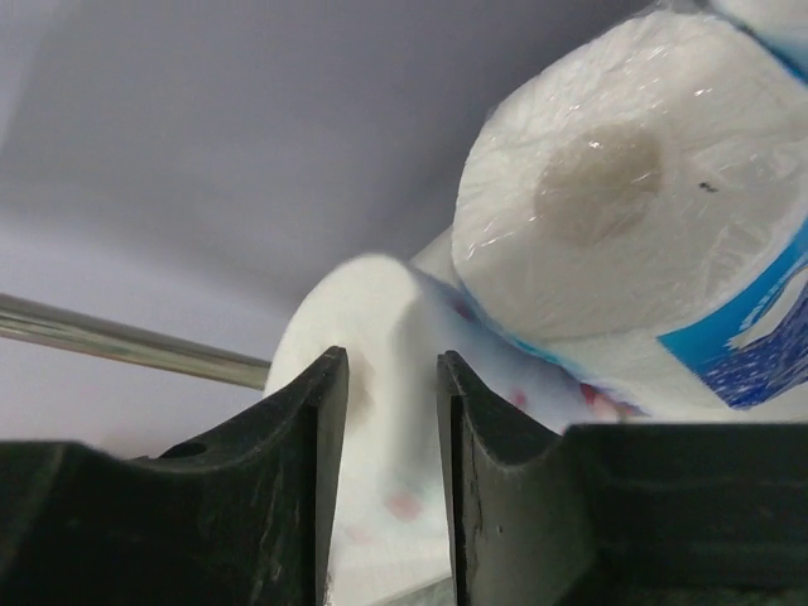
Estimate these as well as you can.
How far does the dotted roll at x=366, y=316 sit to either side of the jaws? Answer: 14 millimetres left
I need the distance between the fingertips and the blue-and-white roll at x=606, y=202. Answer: 74 millimetres
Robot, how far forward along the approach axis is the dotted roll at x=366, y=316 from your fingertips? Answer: 31 millimetres
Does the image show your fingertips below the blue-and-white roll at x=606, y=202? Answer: yes
